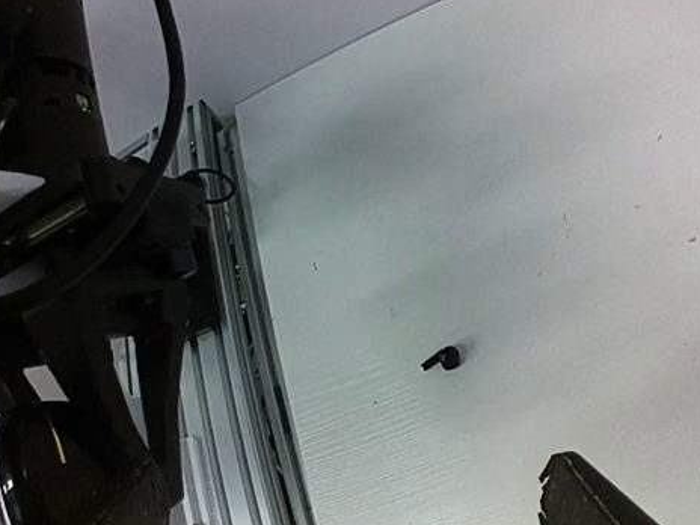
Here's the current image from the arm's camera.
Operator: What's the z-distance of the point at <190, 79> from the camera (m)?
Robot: The depth is 0.564 m.
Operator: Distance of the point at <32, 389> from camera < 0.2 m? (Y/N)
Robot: Y
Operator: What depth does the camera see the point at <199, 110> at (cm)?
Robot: Around 59.0 cm.
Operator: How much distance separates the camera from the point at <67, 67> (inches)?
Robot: I'd estimate 6.2 in.
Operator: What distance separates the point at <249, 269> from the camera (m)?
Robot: About 0.504 m from the camera.
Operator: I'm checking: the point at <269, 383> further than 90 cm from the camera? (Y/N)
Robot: N
